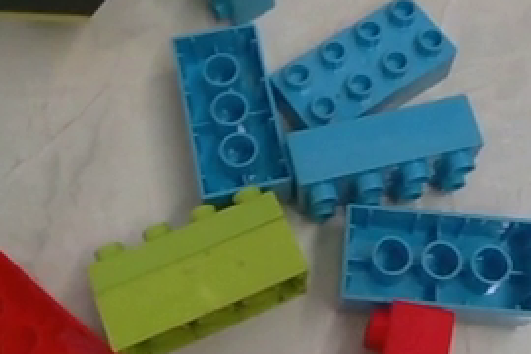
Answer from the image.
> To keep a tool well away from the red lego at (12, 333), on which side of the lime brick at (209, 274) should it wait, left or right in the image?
Right
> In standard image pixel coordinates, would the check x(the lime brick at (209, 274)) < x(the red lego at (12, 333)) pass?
No
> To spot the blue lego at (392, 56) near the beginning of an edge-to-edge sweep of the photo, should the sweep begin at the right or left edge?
Right
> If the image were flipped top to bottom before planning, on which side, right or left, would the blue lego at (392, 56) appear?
Right
